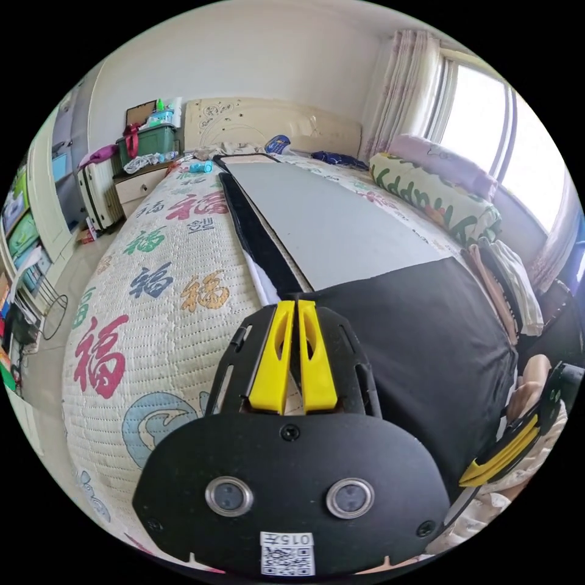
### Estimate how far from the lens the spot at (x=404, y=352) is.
roughly 229mm

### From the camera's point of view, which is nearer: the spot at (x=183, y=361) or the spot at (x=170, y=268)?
the spot at (x=183, y=361)

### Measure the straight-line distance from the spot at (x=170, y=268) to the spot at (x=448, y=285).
roughly 684mm

